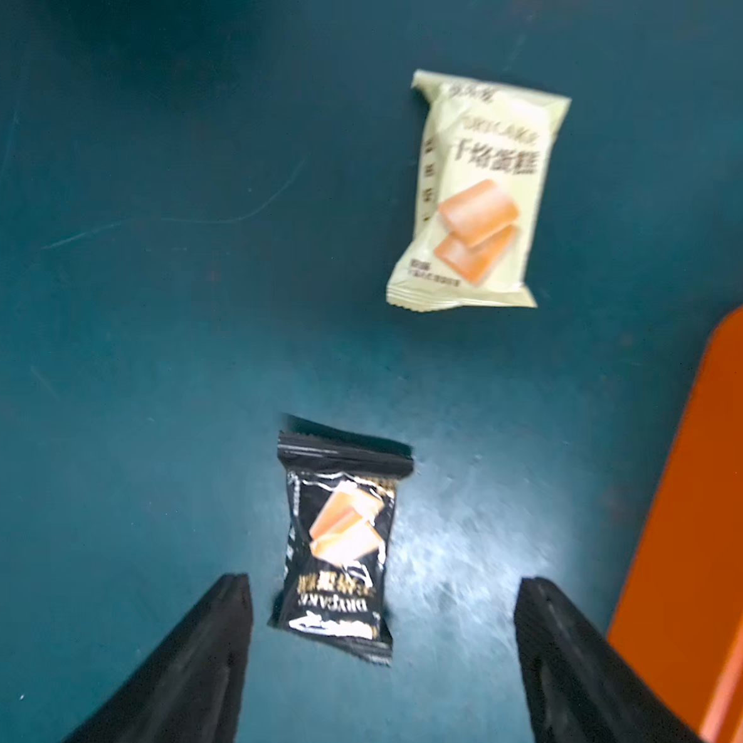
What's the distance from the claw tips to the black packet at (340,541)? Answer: 6.8 cm, roughly.
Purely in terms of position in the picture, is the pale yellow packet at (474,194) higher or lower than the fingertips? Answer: In the picture, the pale yellow packet at (474,194) appears higher than the fingertips.
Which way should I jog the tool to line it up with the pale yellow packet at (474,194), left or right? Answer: Right for the pale yellow packet at (474,194).
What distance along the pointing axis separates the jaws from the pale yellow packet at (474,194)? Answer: That'd be 8.8 cm.
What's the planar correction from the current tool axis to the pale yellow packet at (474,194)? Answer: Move the gripper 3.0 cm to the right and 7.2 cm up.
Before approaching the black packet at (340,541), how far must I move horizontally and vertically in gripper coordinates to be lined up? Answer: To line the gripper up with the black packet at (340,541) in its own frame, it should move 1.7 cm to the left and 3.9 cm down.
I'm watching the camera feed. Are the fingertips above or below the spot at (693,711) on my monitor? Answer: The fingertips appear above the spot at (693,711) in the 2D image.
